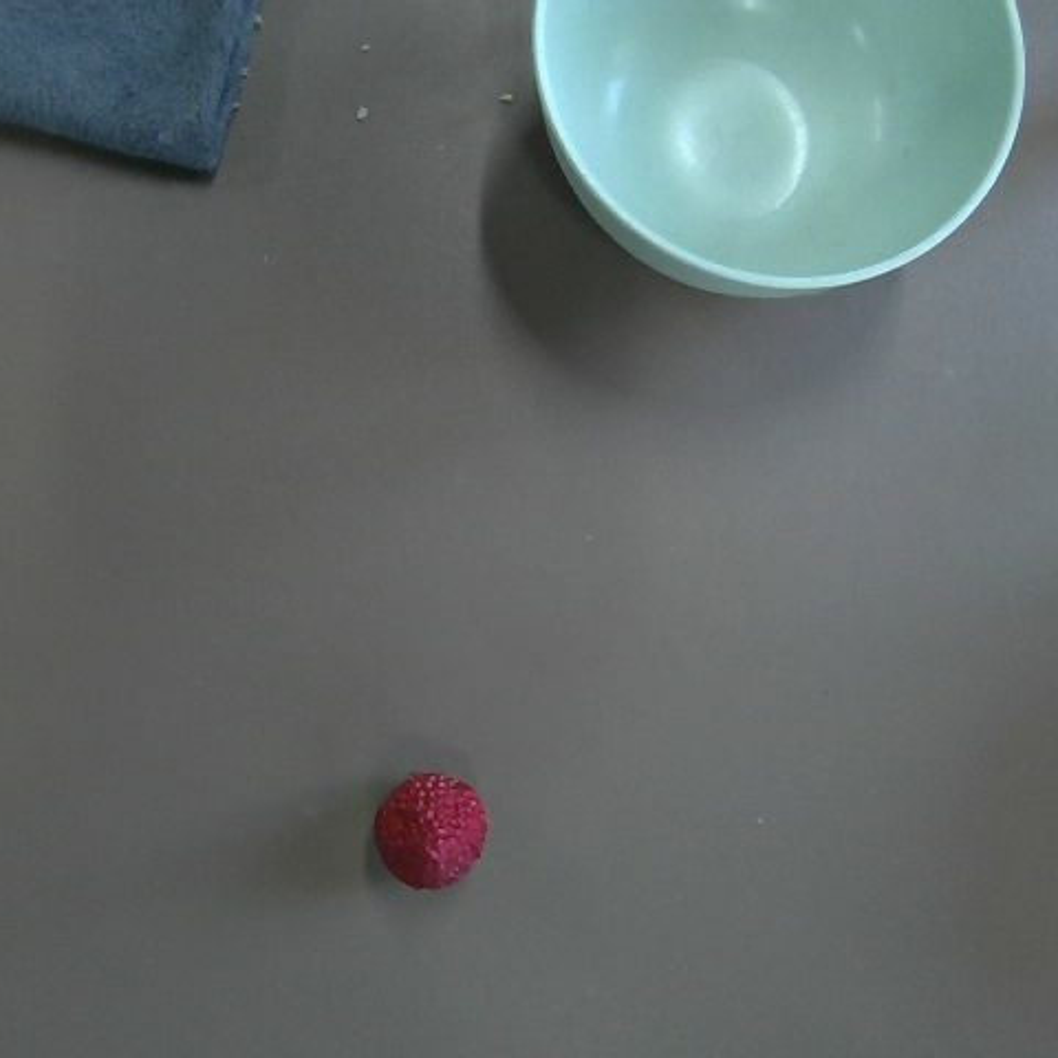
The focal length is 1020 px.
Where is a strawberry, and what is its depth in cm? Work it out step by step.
Location: (433, 825)
Opposite edges: (430, 774), (430, 887)
Apparent span = 887 - 774 = 113 px
Actual span ≈ 3.0 cm
Depth = focal length × actual span / apparent span = 1020 × 3.0 / 113 = 27.1 cm
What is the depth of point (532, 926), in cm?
30.1
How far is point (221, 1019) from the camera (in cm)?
29.2
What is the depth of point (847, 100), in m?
0.317
